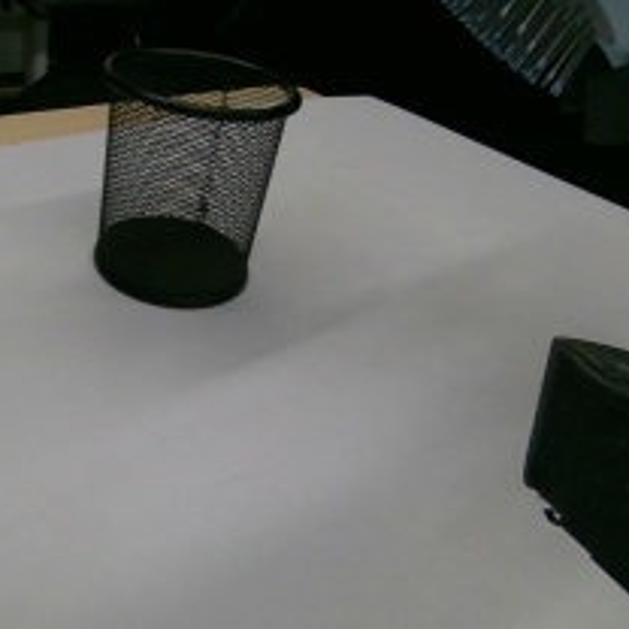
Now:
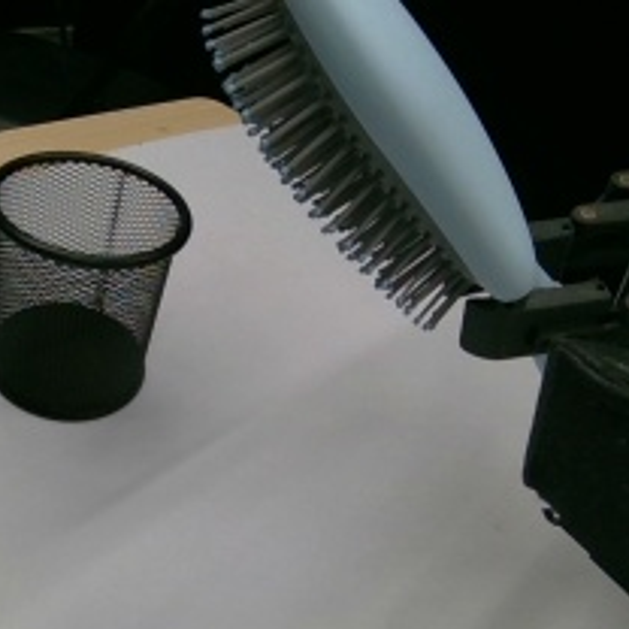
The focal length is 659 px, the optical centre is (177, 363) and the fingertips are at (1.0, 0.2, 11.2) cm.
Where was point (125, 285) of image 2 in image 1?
[238, 148]
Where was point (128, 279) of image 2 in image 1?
[242, 139]
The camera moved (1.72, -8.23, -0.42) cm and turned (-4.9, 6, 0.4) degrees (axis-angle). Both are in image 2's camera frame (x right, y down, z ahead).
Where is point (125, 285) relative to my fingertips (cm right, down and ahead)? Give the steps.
In image 1: (238, 148)
Lens distortion: small
Corrected for the turn = (238, 148) rotated by (4.9, -6, -0.4) degrees = (168, 85)
Parallax in y = 85 − 285 = -200 px
Pixels from centre = 85 − 363 = -278 px
Depth = (focal length × move down − pixels from centre × move ahead) ÷ parallax = (659 × (-8.23) − (-278) × (-0.42)) ÷ (-200) = (-5423.57 − 116.76) ÷ (-200) = -5540.33 ÷ (-200) = 27.7 cm
Right of the camera = (x − centre x) × depth ÷ focal length = (125 − 177) × 27.7 ÷ 659 = -2.2 cm
Down from the camera = (y − centre y) × depth ÷ focal length = (285 − 363) × 27.7 ÷ 659 = -3.3 cm
From the fingertips = (right, down, depth) − fingertips = (-2.2, -3.3, 27.7) − (1.0, 0.2, 11.2) = (-3.2, -3.5, 16.5) cm
Would closing now pinch that exact spot? no
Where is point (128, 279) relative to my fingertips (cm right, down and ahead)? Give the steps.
In image 1: (242, 139)
Lens distortion: small
Corrected for the turn = (242, 139) rotated by (4.9, -6, -0.4) degrees = (172, 75)
Parallax in y = 75 − 279 = -204 px
Pixels from centre = 75 − 363 = -288 px
Depth = (focal length × move down − pixels from centre × move ahead) ÷ parallax = (659 × (-8.23) − (-288) × (-0.42)) ÷ (-204) = (-5423.57 − 120.96) ÷ (-204) = -5544.53 ÷ (-204) = 27.2 cm
Right of the camera = (x − centre x) × depth ÷ focal length = (128 − 177) × 27.2 ÷ 659 = -2.0 cm
Down from the camera = (y − centre y) × depth ÷ focal length = (279 − 363) × 27.2 ÷ 659 = -3.5 cm
From the fingertips = (right, down, depth) − fingertips = (-2.0, -3.5, 27.2) − (1.0, 0.2, 11.2) = (-3.0, -3.7, 16.0) cm
Would closing now pinch that exact spot? no
